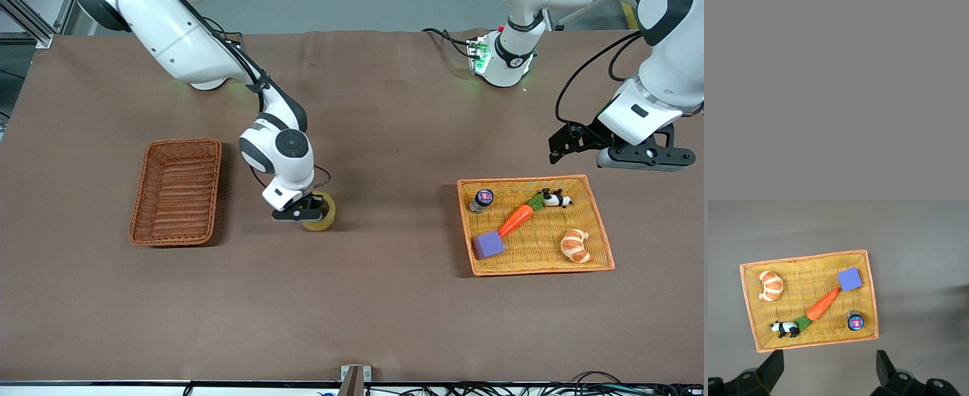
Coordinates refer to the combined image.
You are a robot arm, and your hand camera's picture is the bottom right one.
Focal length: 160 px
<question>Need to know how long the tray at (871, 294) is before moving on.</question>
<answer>Around 39.5 cm.</answer>
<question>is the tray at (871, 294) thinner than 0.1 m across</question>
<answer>No.</answer>
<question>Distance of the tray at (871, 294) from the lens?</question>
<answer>Around 48.9 cm.</answer>
